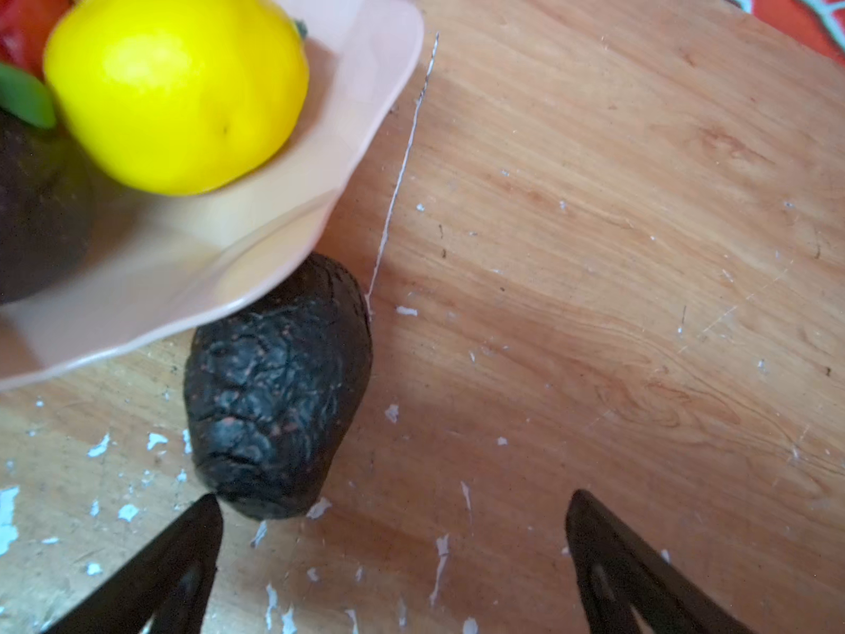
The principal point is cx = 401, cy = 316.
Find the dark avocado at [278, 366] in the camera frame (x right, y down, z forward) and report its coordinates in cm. (-3.3, 1.5, 9.9)
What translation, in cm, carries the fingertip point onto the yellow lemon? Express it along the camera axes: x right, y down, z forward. (-6.5, -11.4, 1.0)
